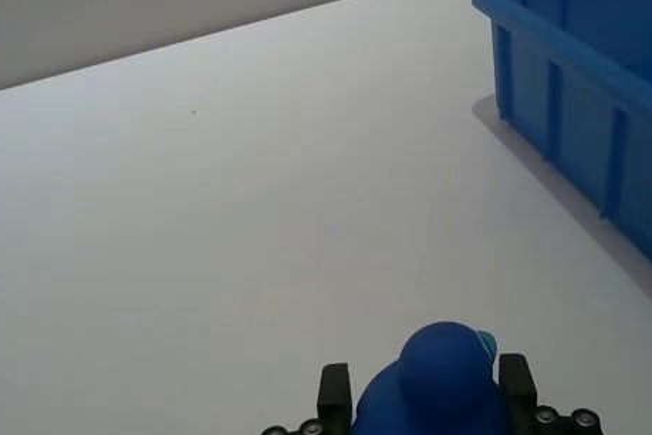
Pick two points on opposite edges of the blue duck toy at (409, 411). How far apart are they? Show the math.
Physical span ≈ 4.2 cm
Edge pixels: (356, 414), (503, 407)
Span in the image = sqrt((503 - 356)^2 + (414 - 407)^2) = 147 px
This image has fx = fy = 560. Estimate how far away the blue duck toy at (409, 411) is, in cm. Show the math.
Distance from the camera = focal length * physical span / span in the image = 560 * 4.2 / 147 = 16.0 cm
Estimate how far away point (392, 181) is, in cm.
27.2
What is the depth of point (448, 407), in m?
0.149
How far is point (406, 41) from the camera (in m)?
0.389
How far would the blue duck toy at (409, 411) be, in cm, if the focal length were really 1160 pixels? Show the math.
Distance from the camera = focal length * physical span / span in the image = 1160 * 4.2 / 147 = 33.1 cm
